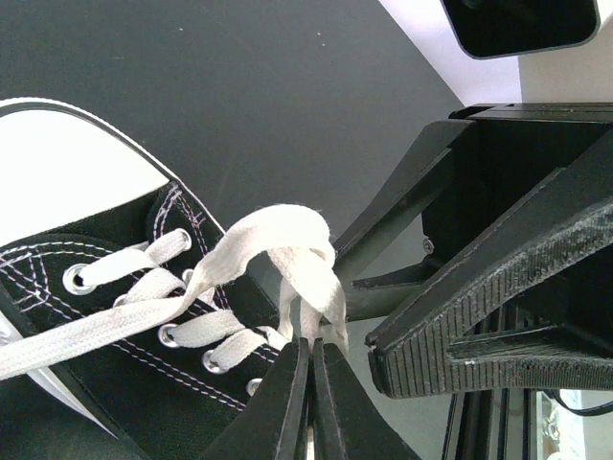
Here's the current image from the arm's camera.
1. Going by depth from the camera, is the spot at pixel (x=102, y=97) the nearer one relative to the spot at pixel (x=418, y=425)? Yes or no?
Yes
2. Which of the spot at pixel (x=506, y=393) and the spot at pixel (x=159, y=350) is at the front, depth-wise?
The spot at pixel (x=159, y=350)
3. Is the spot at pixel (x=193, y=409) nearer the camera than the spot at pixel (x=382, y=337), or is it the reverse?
The spot at pixel (x=382, y=337)
